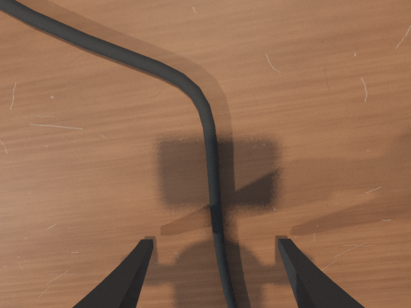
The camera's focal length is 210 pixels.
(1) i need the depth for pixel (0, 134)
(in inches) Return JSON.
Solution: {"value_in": 4.5}
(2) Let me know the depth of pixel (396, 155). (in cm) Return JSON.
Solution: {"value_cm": 11.2}
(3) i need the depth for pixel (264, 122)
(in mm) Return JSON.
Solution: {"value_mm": 109}
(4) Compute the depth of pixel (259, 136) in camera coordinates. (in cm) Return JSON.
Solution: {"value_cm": 11.1}
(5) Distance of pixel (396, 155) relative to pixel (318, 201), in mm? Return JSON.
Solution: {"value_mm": 46}
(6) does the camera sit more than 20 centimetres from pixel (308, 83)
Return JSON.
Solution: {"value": false}
